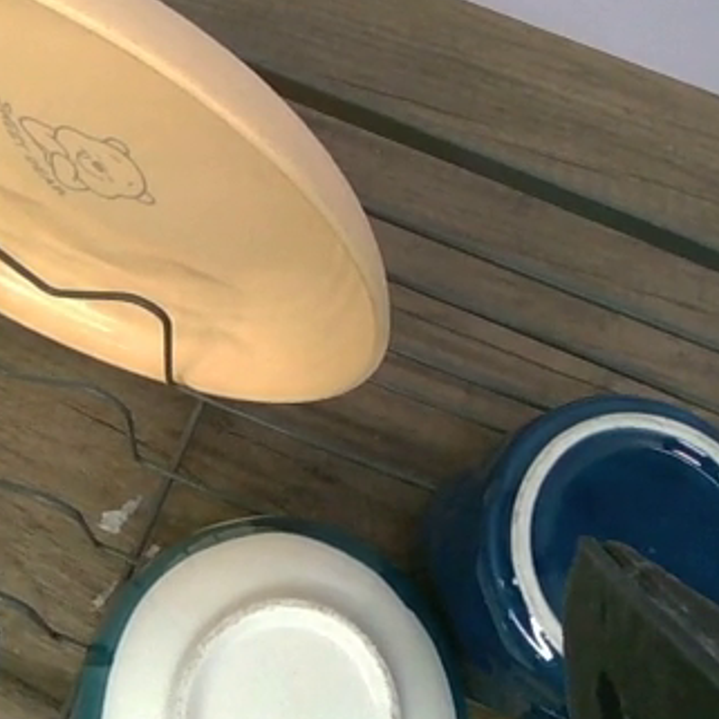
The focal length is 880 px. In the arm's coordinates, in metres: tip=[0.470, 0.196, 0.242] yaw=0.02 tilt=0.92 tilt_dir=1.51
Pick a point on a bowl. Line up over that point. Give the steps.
Bowl: pixel (276, 693)
Spot straight below the gripper: (219, 665)
Offset right in the image ≈ 0.014 m
Offset up in the image ≈ -0.006 m
Image right, in the arm's axes = (cos(yaw), sin(yaw)) = (cos(0.02), sin(0.02)) = (1.000, 0.020)
Image up, in the arm's axes = (-sin(yaw), cos(yaw)) = (-0.020, 1.000)
Move = offset right × image right + offset up × image up = 0.014 × (1.000, 0.020) + (-0.006) × (-0.020, 1.000) = (0.014, -0.006) m
New position = tip + move = (0.470, 0.196) + (0.014, -0.006) = (0.484, 0.190) m
Distance to move = √(0.014² + (-0.006)²) = 0.015 m
Lined up before moving (within 0.02 m)? 0.015 < 0.02, so yes
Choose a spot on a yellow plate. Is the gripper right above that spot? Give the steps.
Yellow plate: pixel (25, 122)
Spot straight below the gripper: (219, 665)
Offset right in the image ≈ -0.061 m
Offset up in the image ≈ 0.138 m
Image right, in the arm's axes = (cos(yaw), sin(yaw)) = (cos(0.02), sin(0.02)) = (1.000, 0.020)
Image up, in the arm's axes = (-sin(yaw), cos(yaw)) = (-0.020, 1.000)
Move = offset right × image right + offset up × image up = -0.061 × (1.000, 0.020) + 0.138 × (-0.020, 1.000) = (-0.064, 0.137) m
New position = tip + move = (0.470, 0.196) + (-0.064, 0.137) = (0.406, 0.333) m
Distance to move = √((-0.064)² + 0.137²) = 0.151 m
Lined up (within 0.02 m)? 0.151 ≥ 0.02, so no
